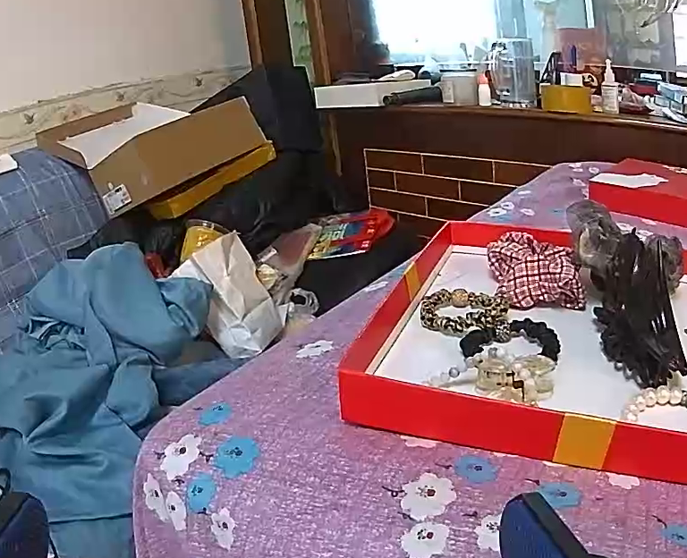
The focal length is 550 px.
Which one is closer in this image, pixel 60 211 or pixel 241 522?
pixel 241 522

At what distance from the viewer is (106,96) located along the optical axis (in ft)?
4.80

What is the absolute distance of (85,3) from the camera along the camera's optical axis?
4.490 feet

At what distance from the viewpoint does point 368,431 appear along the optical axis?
272 millimetres

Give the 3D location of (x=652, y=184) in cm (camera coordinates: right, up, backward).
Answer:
(40.8, 13.2, -63.6)

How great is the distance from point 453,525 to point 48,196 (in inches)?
47.64

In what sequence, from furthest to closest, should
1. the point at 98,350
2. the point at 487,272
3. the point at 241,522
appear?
the point at 98,350, the point at 487,272, the point at 241,522

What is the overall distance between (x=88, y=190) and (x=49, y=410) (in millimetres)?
608

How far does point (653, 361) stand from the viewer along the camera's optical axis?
278mm

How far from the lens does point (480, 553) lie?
0.620 feet

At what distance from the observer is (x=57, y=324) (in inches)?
37.40

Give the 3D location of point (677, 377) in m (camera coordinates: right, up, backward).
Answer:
(0.203, -0.053, -0.284)

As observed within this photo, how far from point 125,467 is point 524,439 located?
0.67 meters

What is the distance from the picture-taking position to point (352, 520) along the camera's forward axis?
0.21 meters

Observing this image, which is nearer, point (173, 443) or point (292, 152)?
point (173, 443)

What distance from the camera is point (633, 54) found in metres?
1.06

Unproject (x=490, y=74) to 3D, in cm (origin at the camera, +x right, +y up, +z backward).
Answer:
(32.8, 44.9, -111.9)

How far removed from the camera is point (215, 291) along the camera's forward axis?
0.95m

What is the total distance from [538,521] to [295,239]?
1.19 m

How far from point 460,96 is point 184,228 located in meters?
0.67

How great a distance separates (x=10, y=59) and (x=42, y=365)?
0.93m

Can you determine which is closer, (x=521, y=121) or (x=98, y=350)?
(x=98, y=350)

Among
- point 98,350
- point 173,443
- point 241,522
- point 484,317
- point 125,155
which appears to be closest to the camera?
point 241,522
